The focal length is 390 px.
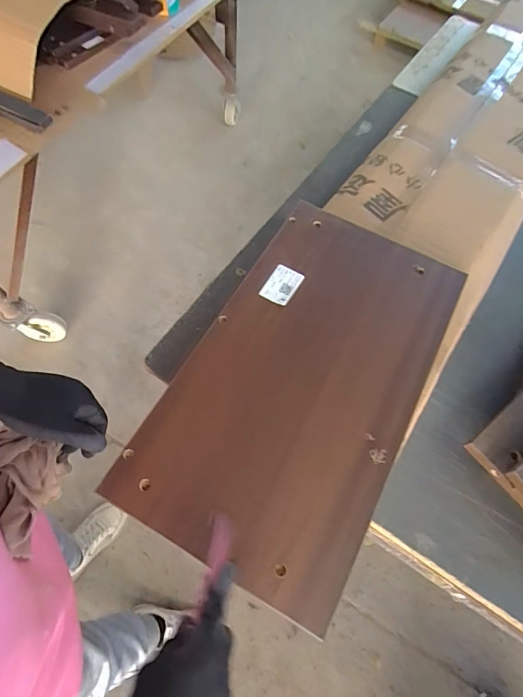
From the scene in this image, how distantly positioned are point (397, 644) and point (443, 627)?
0.426 feet

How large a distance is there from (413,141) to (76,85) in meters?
0.807

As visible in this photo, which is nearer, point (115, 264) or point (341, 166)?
point (341, 166)

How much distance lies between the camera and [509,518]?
508 mm

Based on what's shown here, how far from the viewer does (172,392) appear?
478 millimetres

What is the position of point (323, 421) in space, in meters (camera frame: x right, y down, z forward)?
(0.074, 0.088, 0.471)

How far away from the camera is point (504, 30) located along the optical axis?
0.996 metres

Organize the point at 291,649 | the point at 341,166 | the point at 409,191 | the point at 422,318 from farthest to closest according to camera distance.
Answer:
the point at 291,649
the point at 341,166
the point at 409,191
the point at 422,318

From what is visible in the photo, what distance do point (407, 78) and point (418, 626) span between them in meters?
1.407

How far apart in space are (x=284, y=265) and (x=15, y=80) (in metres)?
0.873

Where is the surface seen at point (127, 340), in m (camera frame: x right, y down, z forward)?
(-0.468, -0.028, 1.377)

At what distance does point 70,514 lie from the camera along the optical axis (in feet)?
3.695

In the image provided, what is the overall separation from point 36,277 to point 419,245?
4.412 feet

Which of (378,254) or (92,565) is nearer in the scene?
(378,254)

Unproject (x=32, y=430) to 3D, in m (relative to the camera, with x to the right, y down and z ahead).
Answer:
(-0.226, 0.081, 0.387)

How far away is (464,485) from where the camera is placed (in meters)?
0.524

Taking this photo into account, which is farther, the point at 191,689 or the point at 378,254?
the point at 378,254

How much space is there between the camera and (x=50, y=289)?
4.713ft

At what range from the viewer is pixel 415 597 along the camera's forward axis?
103.7 cm

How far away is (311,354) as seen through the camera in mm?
506

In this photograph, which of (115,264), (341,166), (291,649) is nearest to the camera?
(341,166)

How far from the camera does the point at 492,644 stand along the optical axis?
98.5 centimetres

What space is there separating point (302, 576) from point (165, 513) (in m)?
0.154
